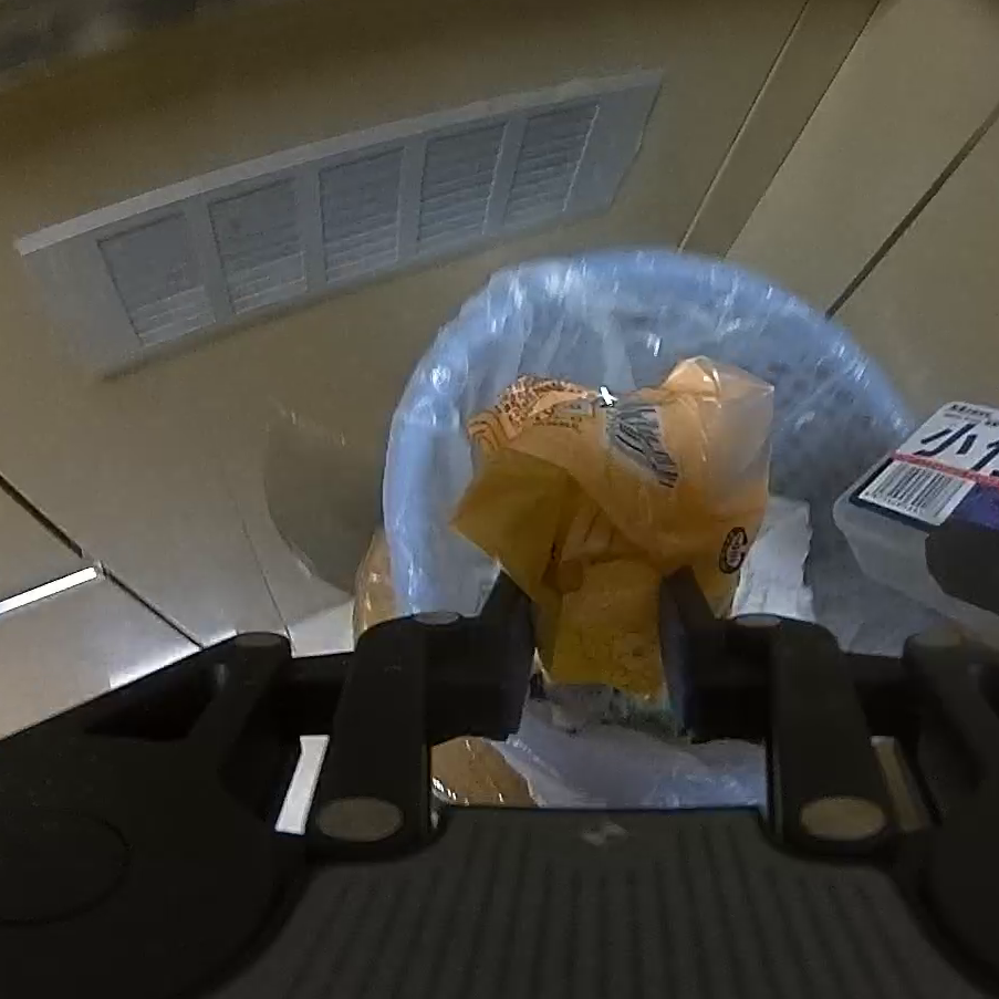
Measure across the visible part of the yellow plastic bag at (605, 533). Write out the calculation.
True size ~ 5.3 cm
Edges: (581, 681), (628, 395)
Apparent size = sqrt((628 - 581)**2 + (681 - 395)**2) = 290 px
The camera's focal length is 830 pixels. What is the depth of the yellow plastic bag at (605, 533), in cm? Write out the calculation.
Depth = focal length * true size / apparent size = 830 * 5.3 / 290 = 15.2 cm
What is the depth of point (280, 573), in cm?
57.7
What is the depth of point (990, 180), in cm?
29.5
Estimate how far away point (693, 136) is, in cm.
33.7
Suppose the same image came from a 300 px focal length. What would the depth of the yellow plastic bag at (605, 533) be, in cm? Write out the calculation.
Depth = focal length * true size / apparent size = 300 * 5.3 / 290 = 5.5 cm
